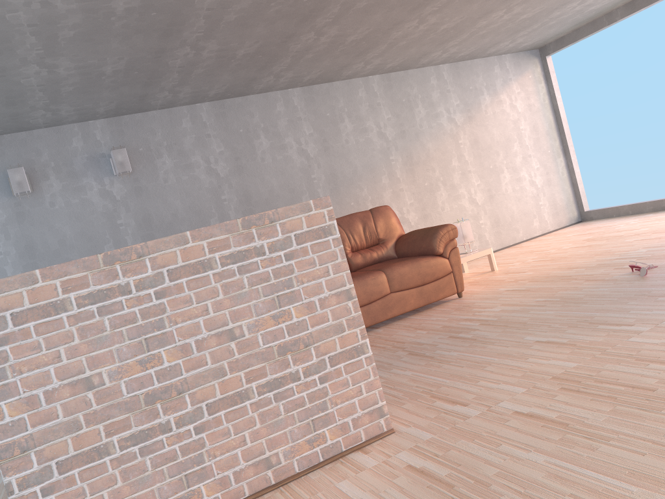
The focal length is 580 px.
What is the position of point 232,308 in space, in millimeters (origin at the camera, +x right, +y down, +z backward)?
(-386, 230, -2230)

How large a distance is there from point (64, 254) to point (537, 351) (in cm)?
425

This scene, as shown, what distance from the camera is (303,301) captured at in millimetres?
2352

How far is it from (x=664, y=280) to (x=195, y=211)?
4.16 meters

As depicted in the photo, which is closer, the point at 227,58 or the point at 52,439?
the point at 52,439

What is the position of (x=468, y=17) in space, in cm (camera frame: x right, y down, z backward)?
(130, -221, -549)

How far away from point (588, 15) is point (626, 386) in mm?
5867

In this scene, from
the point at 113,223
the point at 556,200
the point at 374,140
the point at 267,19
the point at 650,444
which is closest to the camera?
the point at 650,444

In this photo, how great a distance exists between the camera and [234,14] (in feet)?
12.8

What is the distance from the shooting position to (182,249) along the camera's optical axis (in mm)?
2165

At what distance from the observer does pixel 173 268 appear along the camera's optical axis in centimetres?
215

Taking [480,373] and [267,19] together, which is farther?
[267,19]

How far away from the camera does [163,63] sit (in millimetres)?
4473

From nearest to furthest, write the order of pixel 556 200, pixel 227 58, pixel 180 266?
pixel 180 266, pixel 227 58, pixel 556 200

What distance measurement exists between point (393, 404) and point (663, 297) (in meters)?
1.81

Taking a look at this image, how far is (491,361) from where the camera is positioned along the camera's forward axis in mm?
3075

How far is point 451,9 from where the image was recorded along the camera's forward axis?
5101mm

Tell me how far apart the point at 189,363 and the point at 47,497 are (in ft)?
2.05

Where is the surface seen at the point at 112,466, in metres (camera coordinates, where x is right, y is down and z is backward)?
(-0.77, 0.76, -2.01)

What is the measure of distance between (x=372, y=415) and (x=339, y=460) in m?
0.23

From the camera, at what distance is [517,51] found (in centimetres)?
773

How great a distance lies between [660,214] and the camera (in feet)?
22.0

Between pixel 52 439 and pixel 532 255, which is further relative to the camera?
pixel 532 255
